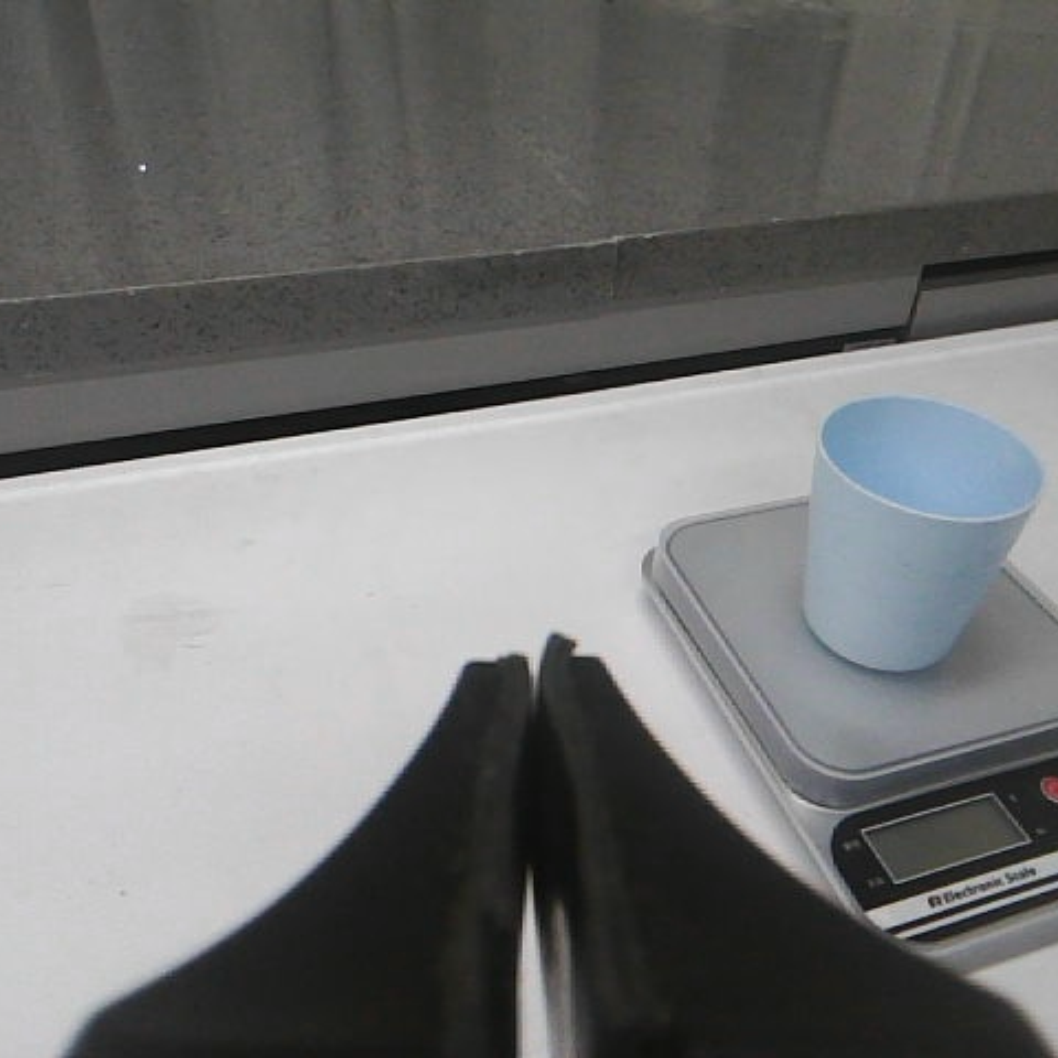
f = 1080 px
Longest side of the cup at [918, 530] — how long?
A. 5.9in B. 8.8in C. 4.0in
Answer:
C
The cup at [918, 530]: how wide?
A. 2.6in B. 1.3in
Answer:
A
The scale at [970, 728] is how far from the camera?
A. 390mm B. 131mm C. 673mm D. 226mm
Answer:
A
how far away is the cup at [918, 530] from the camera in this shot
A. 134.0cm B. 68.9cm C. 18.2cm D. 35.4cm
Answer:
D
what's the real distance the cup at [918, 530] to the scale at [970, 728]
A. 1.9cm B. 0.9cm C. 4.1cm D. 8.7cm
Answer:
D
